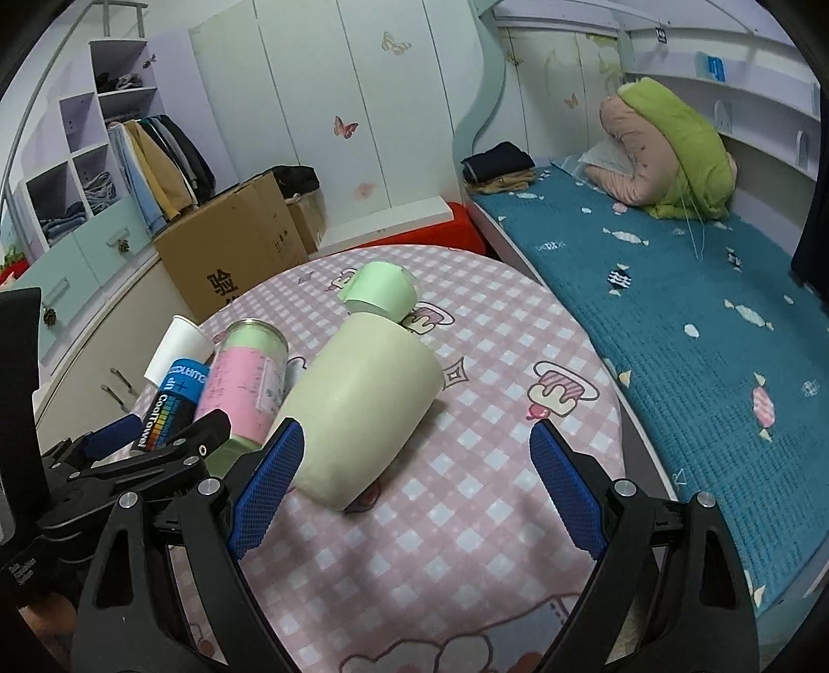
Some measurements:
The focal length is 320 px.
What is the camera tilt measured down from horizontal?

approx. 40°

